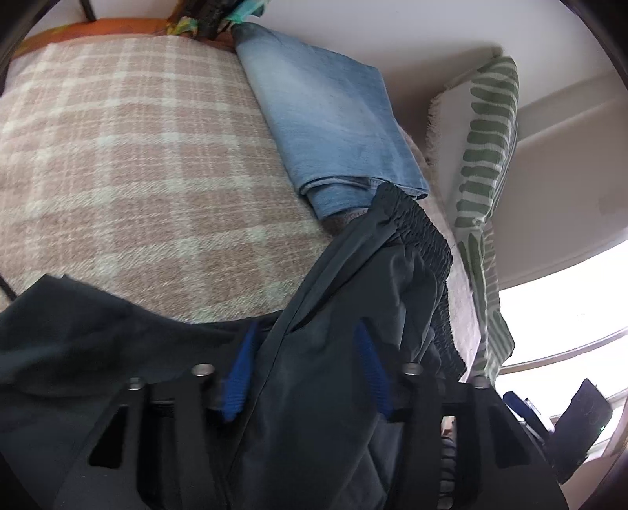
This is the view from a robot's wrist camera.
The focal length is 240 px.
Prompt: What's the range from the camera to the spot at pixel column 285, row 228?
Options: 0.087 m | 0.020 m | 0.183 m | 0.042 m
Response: 0.183 m

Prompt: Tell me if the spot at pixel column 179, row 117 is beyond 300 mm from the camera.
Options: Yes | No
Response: No

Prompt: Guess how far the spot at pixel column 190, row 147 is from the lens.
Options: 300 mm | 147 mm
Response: 147 mm

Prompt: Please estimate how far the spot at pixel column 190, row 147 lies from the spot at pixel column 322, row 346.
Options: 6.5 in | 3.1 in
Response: 6.5 in

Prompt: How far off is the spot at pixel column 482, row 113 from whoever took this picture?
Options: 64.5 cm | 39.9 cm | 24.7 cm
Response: 39.9 cm

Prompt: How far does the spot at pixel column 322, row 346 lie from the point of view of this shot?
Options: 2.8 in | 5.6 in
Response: 5.6 in

